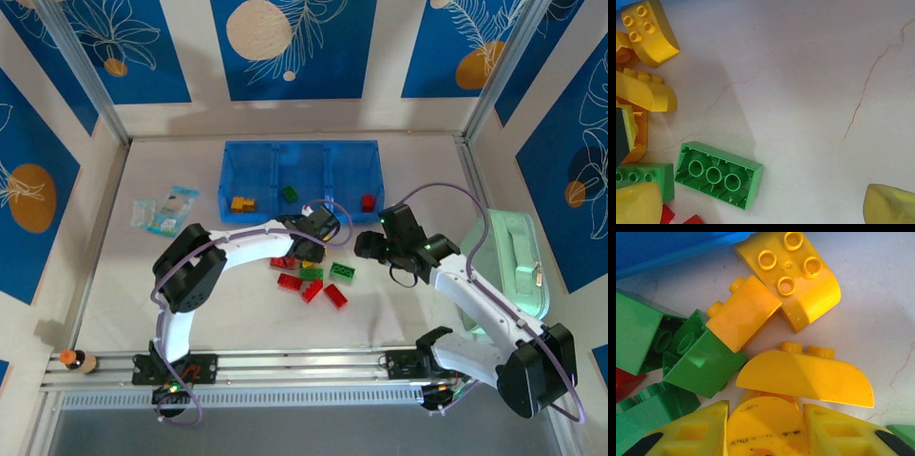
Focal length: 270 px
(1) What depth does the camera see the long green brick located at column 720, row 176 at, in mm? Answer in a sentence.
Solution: The distance between the lens and the long green brick located at column 720, row 176 is 205 mm.
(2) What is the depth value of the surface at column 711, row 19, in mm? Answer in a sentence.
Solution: In this image, the depth of the surface at column 711, row 19 is roughly 229 mm.
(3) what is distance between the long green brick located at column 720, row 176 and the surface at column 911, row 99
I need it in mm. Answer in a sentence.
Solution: The distance of the long green brick located at column 720, row 176 from the surface at column 911, row 99 is about 147 mm.
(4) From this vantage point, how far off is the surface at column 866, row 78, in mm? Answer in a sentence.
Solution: From the lens, the surface at column 866, row 78 is about 194 mm away.
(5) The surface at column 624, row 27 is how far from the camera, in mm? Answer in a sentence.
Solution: The depth of the surface at column 624, row 27 is 256 mm.
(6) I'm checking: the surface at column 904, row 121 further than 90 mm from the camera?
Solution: yep
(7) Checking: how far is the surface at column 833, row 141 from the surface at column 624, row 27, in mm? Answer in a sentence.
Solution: Going straight from the surface at column 833, row 141 to the surface at column 624, row 27 covers 221 mm.
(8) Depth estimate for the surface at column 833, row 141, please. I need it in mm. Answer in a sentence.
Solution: From where the picture was taken, the surface at column 833, row 141 is about 201 mm away.
